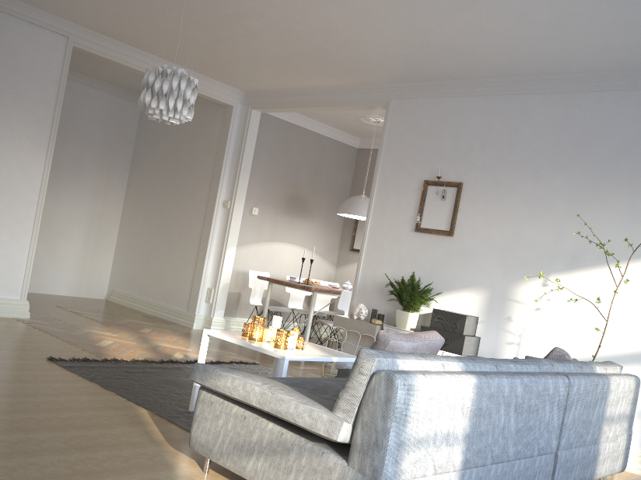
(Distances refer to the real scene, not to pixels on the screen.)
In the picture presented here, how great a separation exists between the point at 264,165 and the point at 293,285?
5.97ft

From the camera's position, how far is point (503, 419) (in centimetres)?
297

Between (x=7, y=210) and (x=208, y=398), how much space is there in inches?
160

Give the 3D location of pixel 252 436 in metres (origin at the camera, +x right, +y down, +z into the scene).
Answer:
(-0.28, 0.81, 2.81)

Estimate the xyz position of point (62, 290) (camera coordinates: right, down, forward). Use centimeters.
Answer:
(-331, 65, 877)

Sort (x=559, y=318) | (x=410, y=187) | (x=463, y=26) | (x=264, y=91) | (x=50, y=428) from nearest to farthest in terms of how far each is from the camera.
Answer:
(x=50, y=428)
(x=463, y=26)
(x=559, y=318)
(x=410, y=187)
(x=264, y=91)

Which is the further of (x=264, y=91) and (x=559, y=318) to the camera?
(x=264, y=91)

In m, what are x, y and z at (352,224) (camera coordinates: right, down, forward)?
(0.44, -0.21, 9.49)

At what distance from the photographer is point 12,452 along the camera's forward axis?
286cm

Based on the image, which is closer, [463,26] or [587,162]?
[463,26]

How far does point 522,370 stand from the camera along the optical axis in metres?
3.28

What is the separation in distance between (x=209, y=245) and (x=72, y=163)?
7.41ft

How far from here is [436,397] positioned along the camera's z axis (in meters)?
2.56

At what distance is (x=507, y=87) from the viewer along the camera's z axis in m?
5.75

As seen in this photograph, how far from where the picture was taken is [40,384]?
13.3 ft

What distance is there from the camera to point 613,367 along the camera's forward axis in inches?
165

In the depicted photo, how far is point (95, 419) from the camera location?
3560 millimetres

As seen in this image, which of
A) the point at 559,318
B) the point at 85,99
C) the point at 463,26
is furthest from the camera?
the point at 85,99

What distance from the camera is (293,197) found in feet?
29.0

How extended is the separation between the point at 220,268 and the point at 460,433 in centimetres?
549

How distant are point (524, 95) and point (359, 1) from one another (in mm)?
1785

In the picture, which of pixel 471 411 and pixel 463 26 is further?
pixel 463 26

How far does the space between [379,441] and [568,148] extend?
3.71m
